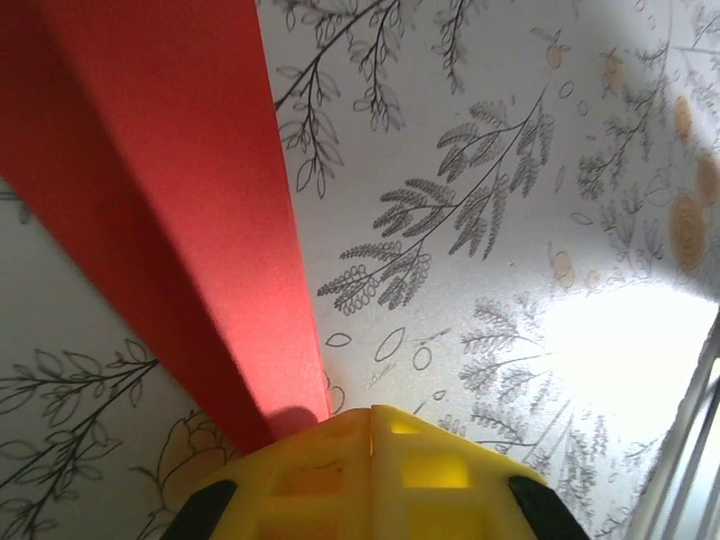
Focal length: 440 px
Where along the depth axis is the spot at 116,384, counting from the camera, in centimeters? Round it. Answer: The distance from the camera to the spot at 116,384 is 8cm.
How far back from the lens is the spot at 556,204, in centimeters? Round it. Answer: Relative to the camera, the spot at 556,204 sits at a depth of 15cm.
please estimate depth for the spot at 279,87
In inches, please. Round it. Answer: The distance between the lens and the spot at 279,87 is 4in.
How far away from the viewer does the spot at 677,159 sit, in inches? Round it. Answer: The spot at 677,159 has a depth from the camera of 8in.
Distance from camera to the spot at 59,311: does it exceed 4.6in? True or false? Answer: False.
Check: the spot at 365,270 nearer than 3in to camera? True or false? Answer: False.
